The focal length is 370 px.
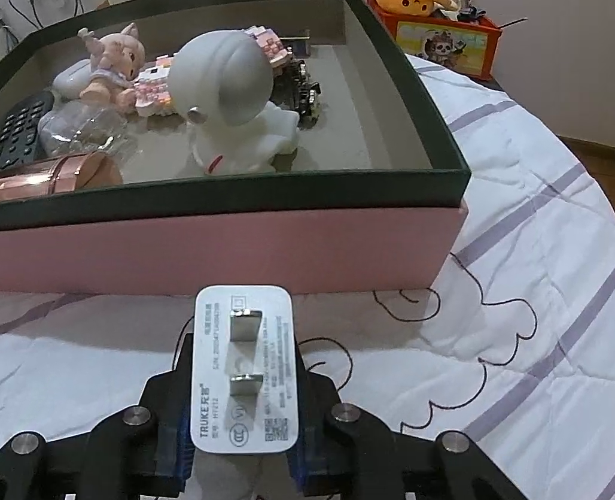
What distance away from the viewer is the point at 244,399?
0.07 metres

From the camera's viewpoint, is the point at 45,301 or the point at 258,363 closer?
the point at 258,363

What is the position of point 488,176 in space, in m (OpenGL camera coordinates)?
(0.098, 0.038, -0.178)

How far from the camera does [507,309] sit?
0.447ft

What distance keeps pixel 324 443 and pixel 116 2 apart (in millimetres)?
1195

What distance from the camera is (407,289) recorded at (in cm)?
14.2

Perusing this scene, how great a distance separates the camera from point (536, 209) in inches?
6.55

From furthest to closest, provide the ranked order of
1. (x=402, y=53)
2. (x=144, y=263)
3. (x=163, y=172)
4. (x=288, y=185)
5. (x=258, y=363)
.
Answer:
(x=163, y=172)
(x=402, y=53)
(x=144, y=263)
(x=288, y=185)
(x=258, y=363)

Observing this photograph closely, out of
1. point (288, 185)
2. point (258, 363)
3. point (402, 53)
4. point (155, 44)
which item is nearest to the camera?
point (258, 363)

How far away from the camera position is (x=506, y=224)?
6.31 inches

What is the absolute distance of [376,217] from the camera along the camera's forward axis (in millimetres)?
106

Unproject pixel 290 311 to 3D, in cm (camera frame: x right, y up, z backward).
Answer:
(-0.4, -1.4, -8.4)

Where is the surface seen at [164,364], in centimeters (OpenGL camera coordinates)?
(-5.1, -4.3, -12.4)

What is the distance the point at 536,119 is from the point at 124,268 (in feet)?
0.88

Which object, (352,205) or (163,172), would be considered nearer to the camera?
(352,205)

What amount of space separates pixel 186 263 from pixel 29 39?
0.29 meters

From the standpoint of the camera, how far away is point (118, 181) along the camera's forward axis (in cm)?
14.1

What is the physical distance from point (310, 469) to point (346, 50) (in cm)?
26.8

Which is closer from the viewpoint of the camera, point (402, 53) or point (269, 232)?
point (269, 232)

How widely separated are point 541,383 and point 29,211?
19.8 centimetres

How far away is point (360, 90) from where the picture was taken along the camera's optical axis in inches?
8.27

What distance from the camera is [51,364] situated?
120 millimetres

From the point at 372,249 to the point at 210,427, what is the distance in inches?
2.92
